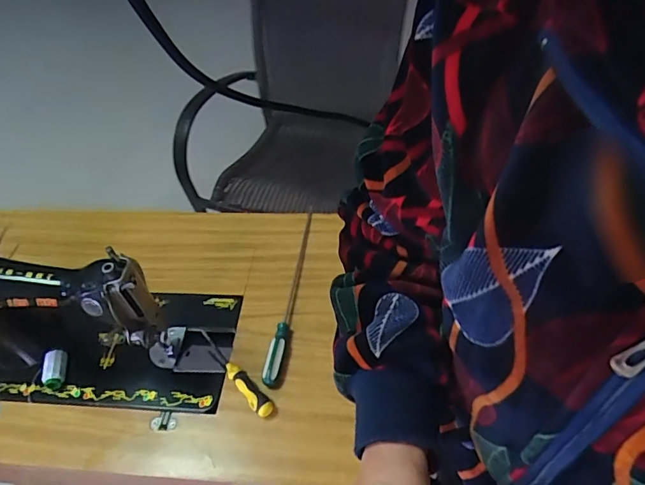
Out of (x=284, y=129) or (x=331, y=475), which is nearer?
(x=331, y=475)

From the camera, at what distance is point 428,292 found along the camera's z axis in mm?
364

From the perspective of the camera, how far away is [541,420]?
25.4 centimetres

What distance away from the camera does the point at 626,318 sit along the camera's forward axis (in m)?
0.19

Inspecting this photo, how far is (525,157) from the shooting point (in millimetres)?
218

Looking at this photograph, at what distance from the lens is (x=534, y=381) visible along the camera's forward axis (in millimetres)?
246

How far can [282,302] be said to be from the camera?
697mm

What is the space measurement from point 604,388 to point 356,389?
16.8cm

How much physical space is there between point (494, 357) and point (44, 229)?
81.8cm

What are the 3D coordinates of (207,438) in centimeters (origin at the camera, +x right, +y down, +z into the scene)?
(-14.0, 23.8, 57.2)

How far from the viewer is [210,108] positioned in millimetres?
1380

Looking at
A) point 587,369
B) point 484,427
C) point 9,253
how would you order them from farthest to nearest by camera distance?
point 9,253
point 484,427
point 587,369

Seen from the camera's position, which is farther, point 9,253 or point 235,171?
point 235,171

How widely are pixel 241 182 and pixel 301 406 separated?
2.974 feet

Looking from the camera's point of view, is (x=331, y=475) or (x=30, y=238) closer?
(x=331, y=475)

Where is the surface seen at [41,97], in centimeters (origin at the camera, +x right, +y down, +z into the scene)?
(-62.3, -32.1, 103.9)

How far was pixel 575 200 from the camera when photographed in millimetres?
205

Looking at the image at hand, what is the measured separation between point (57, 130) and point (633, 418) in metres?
1.38

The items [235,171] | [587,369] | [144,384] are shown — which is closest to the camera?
[587,369]

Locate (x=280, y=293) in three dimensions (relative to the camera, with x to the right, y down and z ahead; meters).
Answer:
(-0.064, 0.076, 0.707)

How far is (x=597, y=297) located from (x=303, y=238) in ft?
1.88

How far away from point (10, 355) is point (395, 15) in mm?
1230

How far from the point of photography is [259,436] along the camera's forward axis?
1.866 ft
